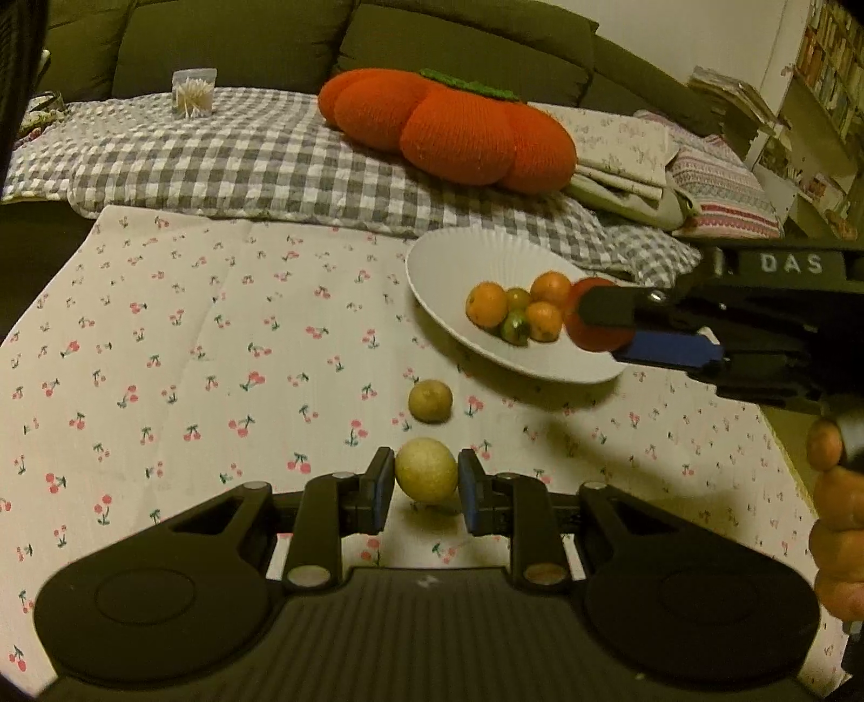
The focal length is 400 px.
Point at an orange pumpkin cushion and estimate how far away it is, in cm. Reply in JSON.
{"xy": [463, 137], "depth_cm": 37.9}
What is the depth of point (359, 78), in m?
0.413
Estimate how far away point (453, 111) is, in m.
0.380
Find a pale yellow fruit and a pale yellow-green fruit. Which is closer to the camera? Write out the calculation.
Pale yellow fruit: pixel (430, 398), depth ≈ 24.9 cm
Pale yellow-green fruit: pixel (427, 473), depth ≈ 14.8 cm
Depths: 14.8 < 24.9
Answer: pale yellow-green fruit
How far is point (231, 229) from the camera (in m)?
0.358
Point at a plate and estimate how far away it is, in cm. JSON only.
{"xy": [448, 262], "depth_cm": 36.5}
